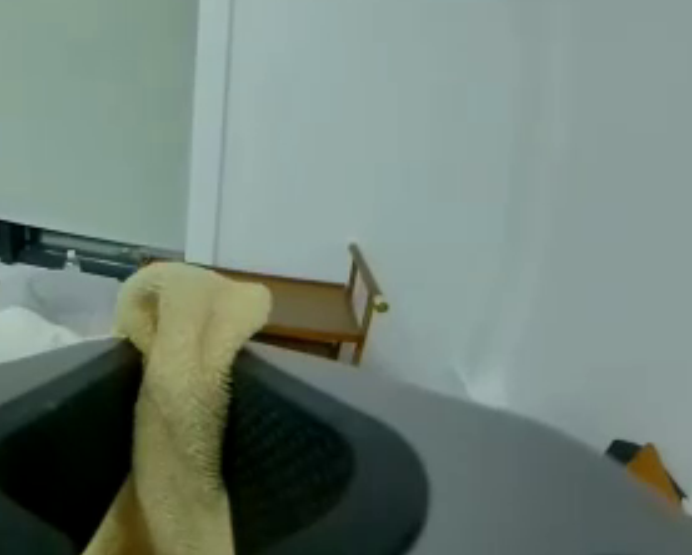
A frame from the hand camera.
> Please tell me whether the spot at (383, 53) or the spot at (173, 446) is farther from the camera.
A) the spot at (383, 53) B) the spot at (173, 446)
A
> Seen from the camera, which is farther off, the spot at (495, 383) or the spot at (228, 351)?
A) the spot at (495, 383) B) the spot at (228, 351)
A
> Using depth, how far is the spot at (495, 383) from the spot at (375, 138)?
A) 140.5 cm B) 327.5 cm C) 92.0 cm D) 214.5 cm
C
> Check whether the distance from the camera to the spot at (375, 138) exceeds 200 cm.
A) Yes B) No
B
> Tell me how far into the scene the spot at (138, 126) sits, measured from the camera.
A) 107.8 cm B) 204.8 cm
A
> How far apart are the spot at (228, 351) and the spot at (173, 446) in real space, point to point?
A) 3.4 cm B) 1.6 cm C) 2.3 cm D) 1.1 cm
A
> please estimate depth for the spot at (13, 111)
A) 95.8 cm B) 60.4 cm
A
